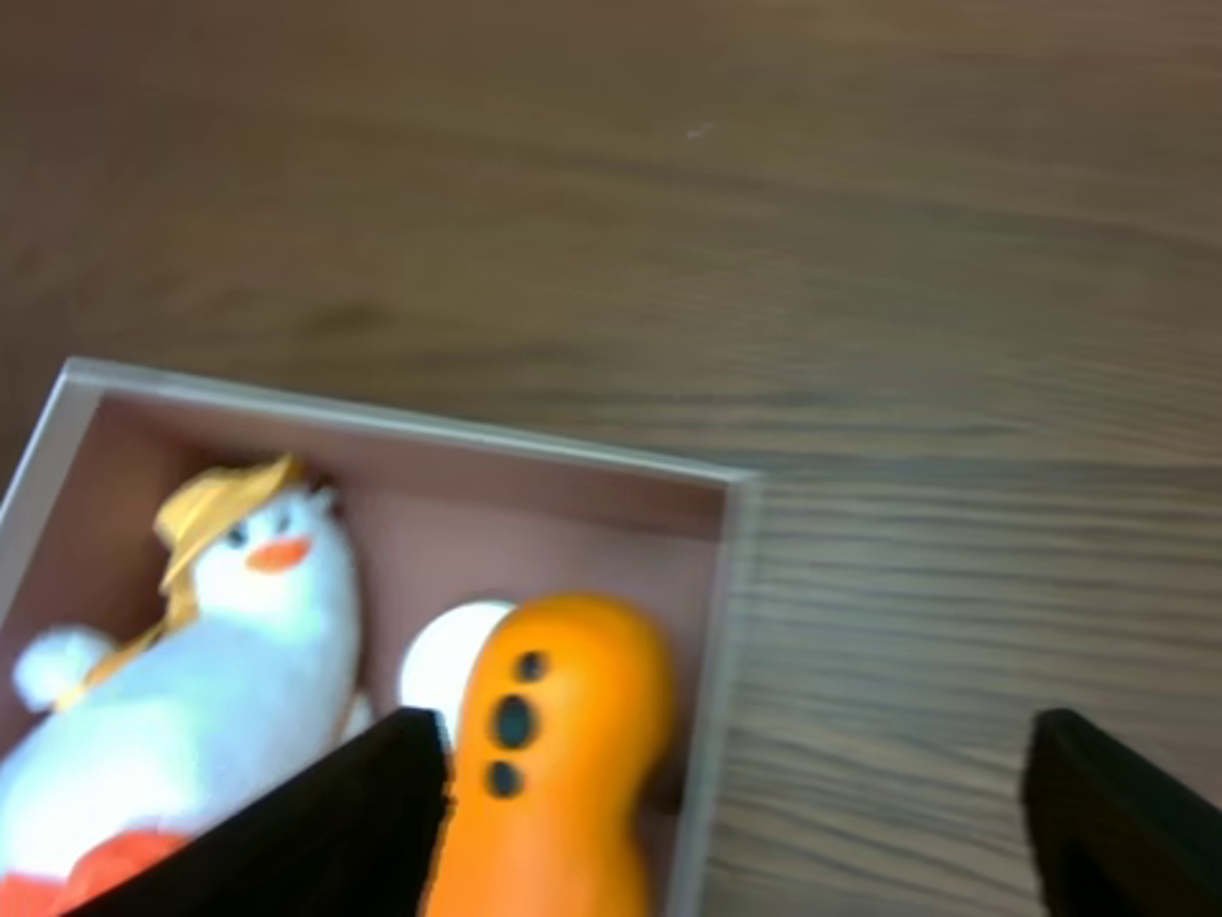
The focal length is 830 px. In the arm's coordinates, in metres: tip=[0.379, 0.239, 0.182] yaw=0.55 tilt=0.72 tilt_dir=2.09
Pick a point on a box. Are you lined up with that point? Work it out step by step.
Box: pixel (492, 510)
Spot straight below the gripper: (706, 723)
Offset right in the image ≈ -0.081 m
Offset up in the image ≈ 0.074 m
Image right, in the arm's axes = (cos(yaw), sin(yaw)) = (cos(0.55), sin(0.55)) = (0.853, 0.523)
Image up, in the arm's axes = (-sin(yaw), cos(yaw)) = (-0.523, 0.853)
Move = offset right × image right + offset up × image up = -0.081 × (0.853, 0.523) + 0.074 × (-0.523, 0.853) = (-0.108, 0.021) m
Goal = tip + move = (0.379, 0.239) + (-0.108, 0.021) = (0.271, 0.260) m
Distance to move = √((-0.108)² + 0.021²) = 0.110 m
Lined up (within 0.02 m)? 0.110 ≥ 0.02, so no
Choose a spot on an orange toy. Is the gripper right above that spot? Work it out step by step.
Orange toy: pixel (571, 701)
Spot straight below the gripper: (706, 723)
Offset right in the image ≈ -0.036 m
Offset up in the image ≈ 0.007 m
Image right, in the arm's axes = (cos(yaw), sin(yaw)) = (cos(0.55), sin(0.55)) = (0.853, 0.523)
Image up, in the arm's axes = (-sin(yaw), cos(yaw)) = (-0.523, 0.853)
Move = offset right × image right + offset up × image up = -0.036 × (0.853, 0.523) + 0.007 × (-0.523, 0.853) = (-0.034, -0.013) m
Goal = tip + move = (0.379, 0.239) + (-0.034, -0.013) = (0.345, 0.226) m
Distance to move = √((-0.034)² + (-0.013)²) = 0.036 m
Lined up (within 0.02 m)? 0.036 ≥ 0.02, so no
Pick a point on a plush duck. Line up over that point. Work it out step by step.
Plush duck: pixel (199, 714)
Spot straight below the gripper: (706, 723)
Offset right in the image ≈ -0.136 m
Offset up in the image ≈ 0.001 m
Image right, in the arm's axes = (cos(yaw), sin(yaw)) = (cos(0.55), sin(0.55)) = (0.853, 0.523)
Image up, in the arm's axes = (-sin(yaw), cos(yaw)) = (-0.523, 0.853)
Move = offset right × image right + offset up × image up = -0.136 × (0.853, 0.523) + 0.001 × (-0.523, 0.853) = (-0.117, -0.070) m
Goal = tip + move = (0.379, 0.239) + (-0.117, -0.070) = (0.262, 0.169) m
Distance to move = √((-0.117)² + (-0.070)²) = 0.136 m
Lined up already (within 0.02 m)? 0.136 ≥ 0.02, so no
